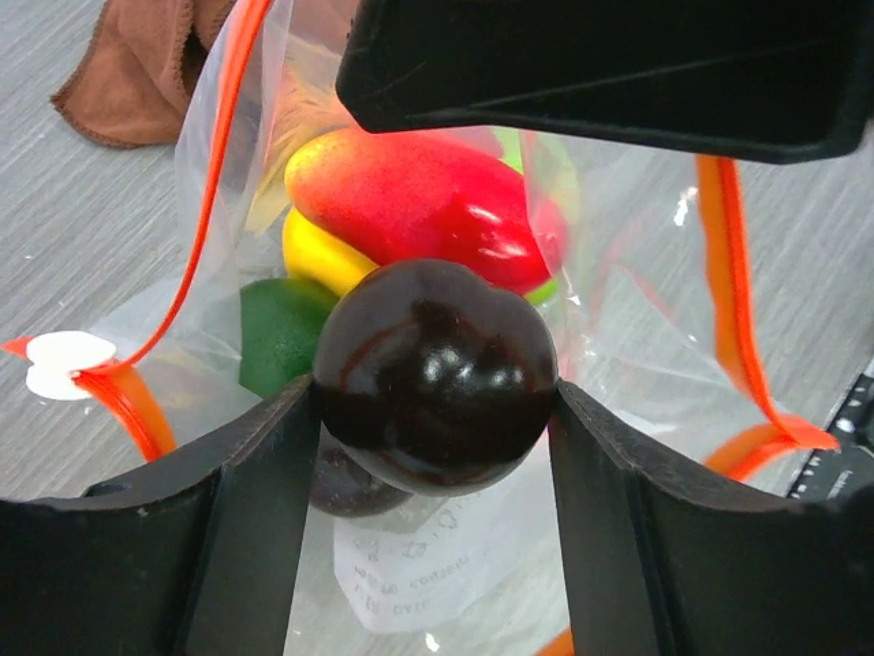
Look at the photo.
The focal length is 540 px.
Placing a thin print of this photo face down on a lightbox and looking down through the paper, which side would the green lime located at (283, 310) appear on: right or left?
[A] left
[B] right
Answer: B
To get rid of the green lime with a single half-width crop, which side should I cut away, left or right?
[A] right
[B] left
Answer: B
